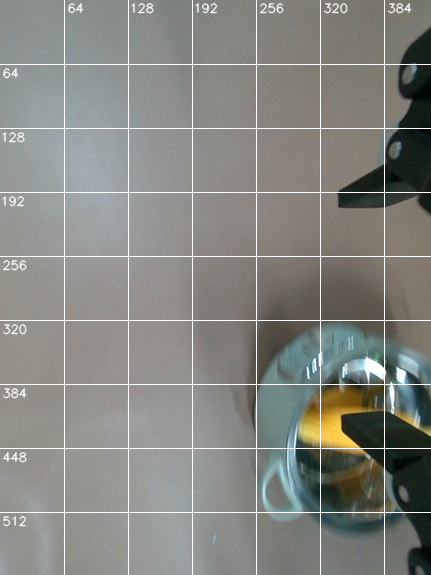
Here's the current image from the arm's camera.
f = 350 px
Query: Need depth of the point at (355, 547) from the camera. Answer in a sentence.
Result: By my estimate, the point at (355, 547) is 57.5 cm from the camera.
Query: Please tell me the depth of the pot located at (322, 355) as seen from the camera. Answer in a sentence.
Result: The estimated depth of the pot located at (322, 355) from the camera is 43.5 cm.
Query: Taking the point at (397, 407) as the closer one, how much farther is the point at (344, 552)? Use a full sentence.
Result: The depth of the point at (344, 552) minus the depth of the point at (397, 407) comes out to 12.1 cm.
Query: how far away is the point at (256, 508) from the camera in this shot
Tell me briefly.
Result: The scene depth at the point at (256, 508) is 53.5 cm.
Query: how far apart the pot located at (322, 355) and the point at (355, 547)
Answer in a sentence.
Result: The point at (355, 547) lies at a distance from the pot located at (322, 355) of about 39.0 cm.
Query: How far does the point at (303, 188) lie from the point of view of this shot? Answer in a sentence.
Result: In this image, the depth of the point at (303, 188) is roughly 51.7 cm.
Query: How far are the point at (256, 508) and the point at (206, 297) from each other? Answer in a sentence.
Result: The estimated distance from the point at (206, 297) to the point at (256, 508) is 33.9 cm.
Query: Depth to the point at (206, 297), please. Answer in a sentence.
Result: From the lens, the point at (206, 297) is about 49.7 cm away.
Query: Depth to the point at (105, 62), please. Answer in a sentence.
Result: The z-distance from the camera to the point at (105, 62) is 44.9 cm.
